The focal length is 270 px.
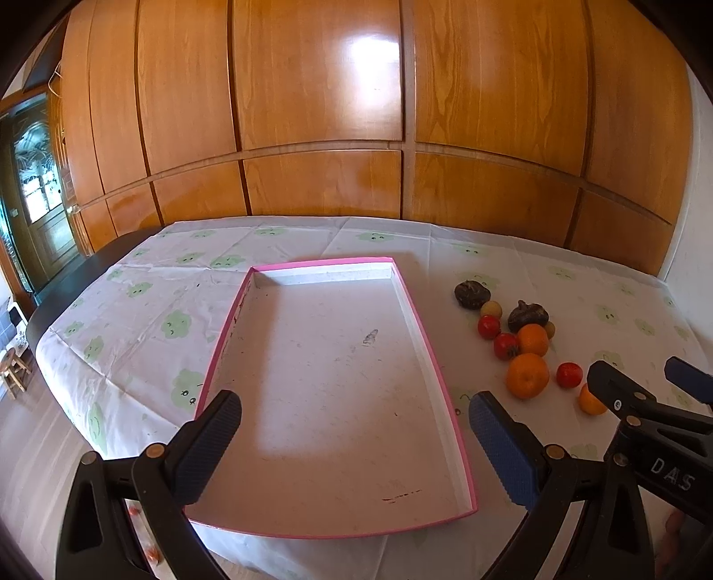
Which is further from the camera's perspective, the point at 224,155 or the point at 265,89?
the point at 224,155

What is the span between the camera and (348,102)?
1.371 feet

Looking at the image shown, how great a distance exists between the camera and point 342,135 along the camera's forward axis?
465mm

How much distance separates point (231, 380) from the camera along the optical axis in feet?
0.758

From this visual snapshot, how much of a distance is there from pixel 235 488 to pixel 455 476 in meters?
0.157

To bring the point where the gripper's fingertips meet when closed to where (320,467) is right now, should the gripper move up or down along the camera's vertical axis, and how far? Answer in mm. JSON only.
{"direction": "down", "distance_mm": 78}

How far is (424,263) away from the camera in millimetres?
396

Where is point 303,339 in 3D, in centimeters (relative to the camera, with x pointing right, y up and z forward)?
(-5.2, -2.9, 27.5)

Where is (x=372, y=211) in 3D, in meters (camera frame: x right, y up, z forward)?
(0.039, 0.212, 0.558)

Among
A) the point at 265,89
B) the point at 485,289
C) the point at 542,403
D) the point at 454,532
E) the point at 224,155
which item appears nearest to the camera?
the point at 454,532

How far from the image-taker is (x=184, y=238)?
0.538 metres

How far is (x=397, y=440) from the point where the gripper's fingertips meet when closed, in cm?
9.2

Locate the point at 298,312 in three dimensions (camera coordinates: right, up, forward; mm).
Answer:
(-64, -1, 307)

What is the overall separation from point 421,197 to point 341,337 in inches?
15.02

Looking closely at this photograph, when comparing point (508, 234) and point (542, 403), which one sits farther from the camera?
point (508, 234)

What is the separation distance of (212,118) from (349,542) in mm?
776

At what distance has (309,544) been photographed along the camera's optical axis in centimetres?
12.8

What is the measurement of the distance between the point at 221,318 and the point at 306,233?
244 mm

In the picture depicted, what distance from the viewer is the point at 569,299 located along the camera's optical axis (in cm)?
33.0

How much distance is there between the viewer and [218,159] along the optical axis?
547 mm

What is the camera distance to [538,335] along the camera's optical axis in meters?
0.234

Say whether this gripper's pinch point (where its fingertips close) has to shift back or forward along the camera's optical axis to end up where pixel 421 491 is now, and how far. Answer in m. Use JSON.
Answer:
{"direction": "forward", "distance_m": 0.025}

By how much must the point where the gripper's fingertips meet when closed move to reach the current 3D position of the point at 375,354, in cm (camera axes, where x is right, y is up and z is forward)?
(2.1, -0.6, 12.8)

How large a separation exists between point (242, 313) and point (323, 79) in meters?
0.469

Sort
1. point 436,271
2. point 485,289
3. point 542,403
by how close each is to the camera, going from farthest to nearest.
point 436,271
point 485,289
point 542,403

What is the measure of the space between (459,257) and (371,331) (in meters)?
0.228

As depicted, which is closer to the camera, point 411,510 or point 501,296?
point 411,510
